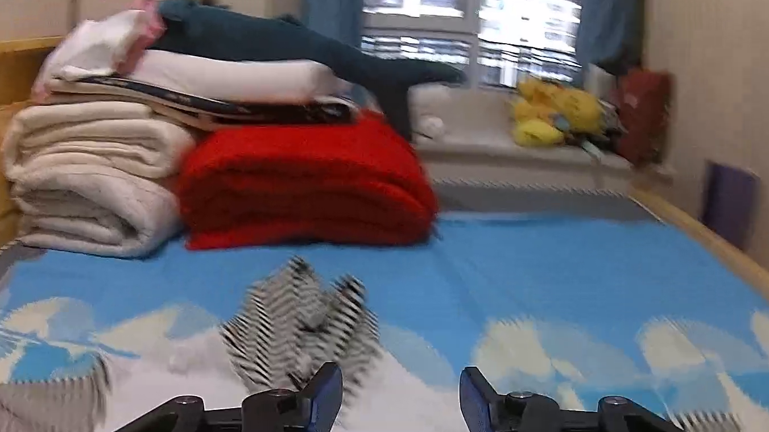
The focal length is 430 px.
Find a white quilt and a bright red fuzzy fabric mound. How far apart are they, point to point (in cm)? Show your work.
White quilt: pixel (125, 136), depth ~ 79.7 cm
Bright red fuzzy fabric mound: pixel (353, 185), depth ~ 83.1 cm
Gap across the image ~ 56.1 cm
Depth gap = 83.1 - 79.7 = 3.4 cm
Distance = sqrt(gap across the image**2 + depth gap**2) = sqrt(56.1**2 + 3.4**2) = 56.2 cm
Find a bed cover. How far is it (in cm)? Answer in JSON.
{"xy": [574, 297], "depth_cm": 74.7}
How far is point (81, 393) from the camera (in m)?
0.439
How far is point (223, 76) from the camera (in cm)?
83.0
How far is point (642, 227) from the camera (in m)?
1.101
